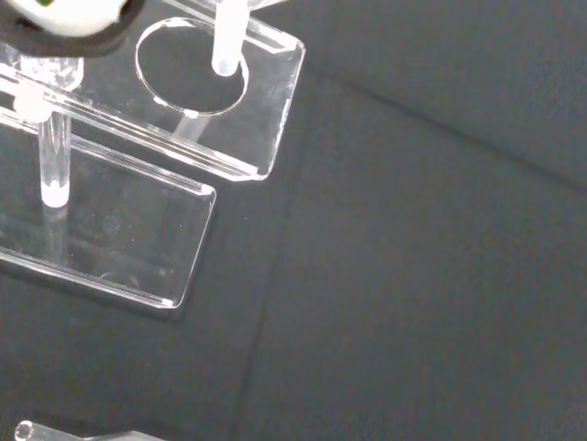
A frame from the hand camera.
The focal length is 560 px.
Question: What depth does the camera see the point at (130, 199) at?
A) 40 centimetres B) 25 centimetres
Answer: A) 40 centimetres

Question: What's the camera's distance to the point at (109, 333)?
A) 25 centimetres B) 12 centimetres C) 17 centimetres D) 36 centimetres
Answer: D) 36 centimetres

Question: What's the depth of the point at (481, 401) in this frame?
A) 24 centimetres B) 84 centimetres C) 44 centimetres
Answer: C) 44 centimetres

